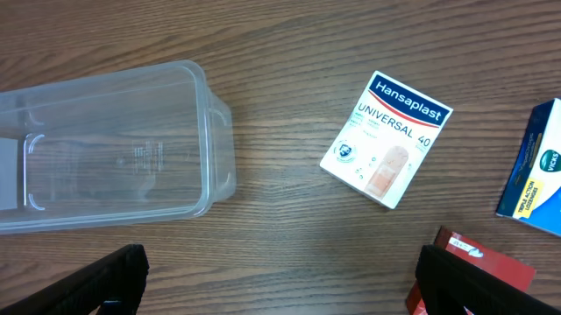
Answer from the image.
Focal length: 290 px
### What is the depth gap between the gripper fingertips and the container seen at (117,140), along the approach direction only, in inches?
about 10.3 in

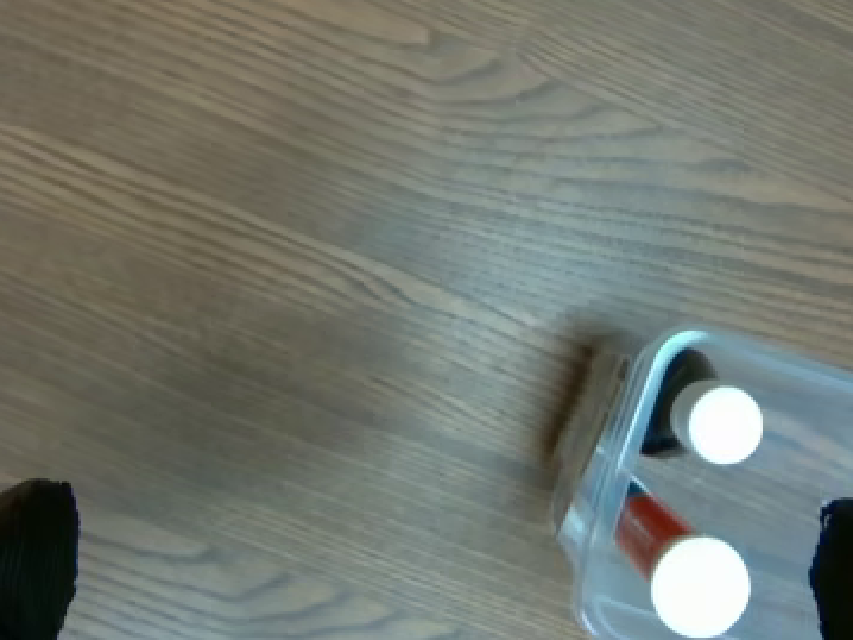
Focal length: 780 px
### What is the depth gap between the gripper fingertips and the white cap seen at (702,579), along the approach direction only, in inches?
about 4.6 in

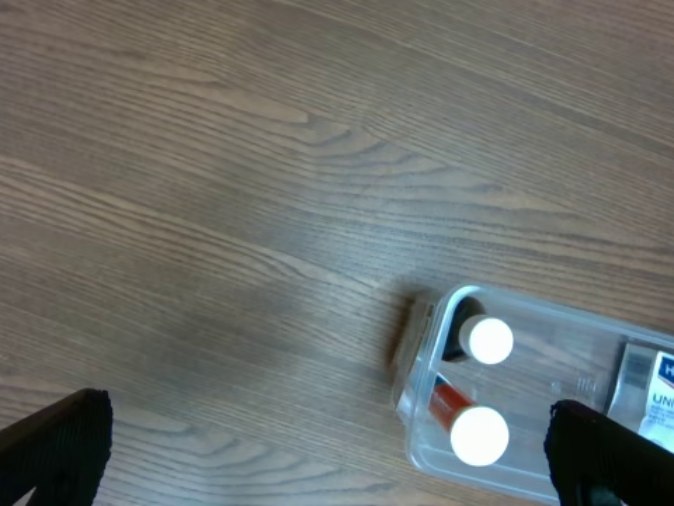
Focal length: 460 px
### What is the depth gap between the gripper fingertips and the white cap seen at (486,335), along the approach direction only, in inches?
about 6.6 in

